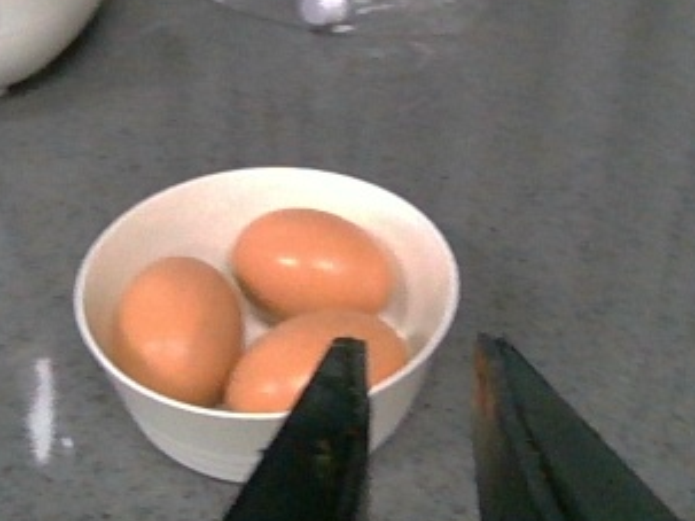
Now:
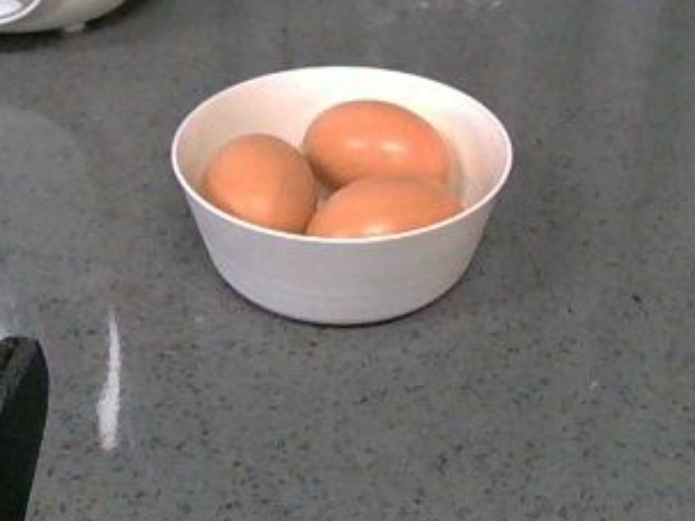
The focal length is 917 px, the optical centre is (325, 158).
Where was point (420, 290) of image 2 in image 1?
hidden
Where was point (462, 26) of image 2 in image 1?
[413, 80]
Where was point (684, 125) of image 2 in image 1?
[648, 203]
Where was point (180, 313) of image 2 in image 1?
[91, 470]
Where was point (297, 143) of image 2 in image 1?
[221, 263]
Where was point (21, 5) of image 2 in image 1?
out of view
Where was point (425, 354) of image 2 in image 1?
hidden
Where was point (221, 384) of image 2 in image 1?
out of view
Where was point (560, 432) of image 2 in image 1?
out of view
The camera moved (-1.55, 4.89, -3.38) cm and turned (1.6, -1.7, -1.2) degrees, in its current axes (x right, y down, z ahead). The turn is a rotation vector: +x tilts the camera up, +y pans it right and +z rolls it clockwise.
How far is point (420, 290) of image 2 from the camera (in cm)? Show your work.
Same point in image 1: hidden, so can't triangulate
Estimated depth: about 29.6 cm
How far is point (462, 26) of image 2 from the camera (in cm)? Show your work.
Same point in image 1: (413, 80)
Lens distortion: small
Without the rotation = (413, 80) rotated by (-1.6, 1.7, 1.2) degrees = (442, 108)
Shift in y = 108 - 26 = 82 px
Pixels from centre = 108 - 158 = -50 px
Depth = (focal length * move down - pixels from centre * move ahead) / shift = (917 * 4.89 - (-50) * (-3.38)) / 82 = (4484.13 - 169) / 82 = 4315.13 / 82 = 52.6 cm
